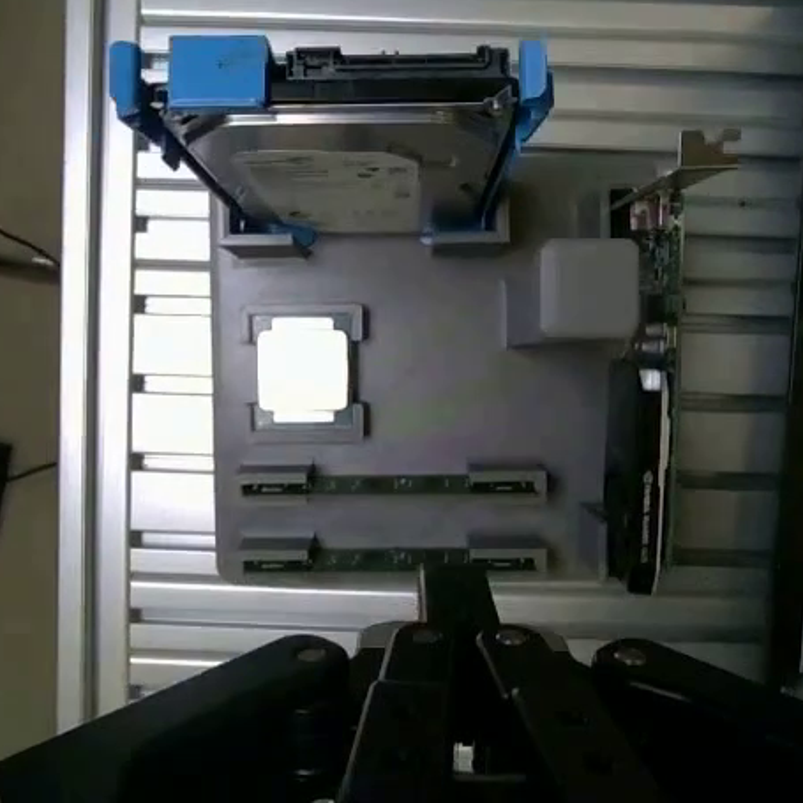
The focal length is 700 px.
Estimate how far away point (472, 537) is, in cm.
33.7
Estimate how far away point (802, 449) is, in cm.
32.6
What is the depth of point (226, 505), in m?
0.343
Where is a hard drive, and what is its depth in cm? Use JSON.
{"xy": [322, 142], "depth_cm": 20.6}
